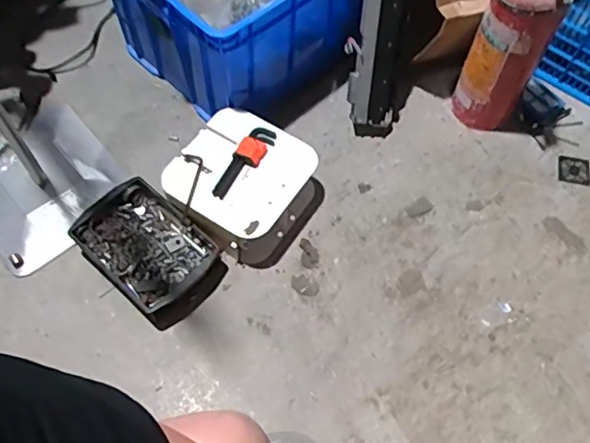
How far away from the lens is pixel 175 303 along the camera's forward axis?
3.363 ft

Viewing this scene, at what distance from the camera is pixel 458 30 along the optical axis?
1.189m

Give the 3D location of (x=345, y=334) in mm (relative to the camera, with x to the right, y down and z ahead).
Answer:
(94, 209, 1044)

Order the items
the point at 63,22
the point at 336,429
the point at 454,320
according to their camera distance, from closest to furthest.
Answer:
the point at 336,429 → the point at 454,320 → the point at 63,22

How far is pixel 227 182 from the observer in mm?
1070

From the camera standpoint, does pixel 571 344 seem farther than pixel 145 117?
No

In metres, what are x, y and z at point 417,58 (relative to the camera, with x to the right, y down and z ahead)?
(0.274, -0.363, 1.255)

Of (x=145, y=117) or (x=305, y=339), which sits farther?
(x=145, y=117)

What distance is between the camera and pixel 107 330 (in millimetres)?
1020

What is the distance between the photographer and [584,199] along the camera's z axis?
1.197 m

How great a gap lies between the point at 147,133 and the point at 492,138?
77.9 centimetres

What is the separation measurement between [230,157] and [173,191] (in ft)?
0.424

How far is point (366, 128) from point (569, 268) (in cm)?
50.8

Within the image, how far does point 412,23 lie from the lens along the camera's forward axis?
117.7 cm

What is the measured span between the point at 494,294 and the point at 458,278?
73 mm

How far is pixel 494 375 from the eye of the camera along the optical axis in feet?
3.326

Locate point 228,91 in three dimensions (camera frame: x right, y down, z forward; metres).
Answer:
(-0.137, -0.268, 1.159)

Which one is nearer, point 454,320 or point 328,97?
point 454,320

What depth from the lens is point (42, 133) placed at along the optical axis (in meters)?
1.216

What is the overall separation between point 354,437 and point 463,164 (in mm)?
633

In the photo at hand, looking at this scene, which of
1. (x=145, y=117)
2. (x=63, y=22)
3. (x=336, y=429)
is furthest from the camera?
(x=63, y=22)

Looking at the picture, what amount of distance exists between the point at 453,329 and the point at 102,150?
80.9 centimetres

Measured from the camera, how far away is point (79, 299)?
1.048 m
